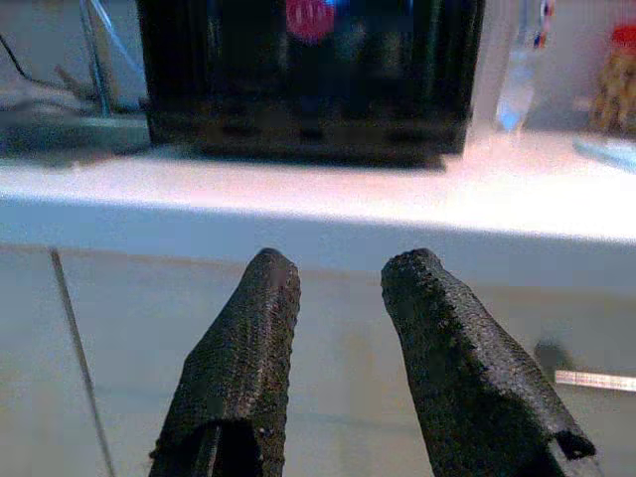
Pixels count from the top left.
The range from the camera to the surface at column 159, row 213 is 24.9 cm.
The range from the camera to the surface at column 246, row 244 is 24.5 cm.
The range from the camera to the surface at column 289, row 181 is 31.5 cm.
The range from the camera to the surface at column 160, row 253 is 25.4 cm.
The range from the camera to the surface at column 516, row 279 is 23.1 cm.
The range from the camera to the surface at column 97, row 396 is 33.1 cm.
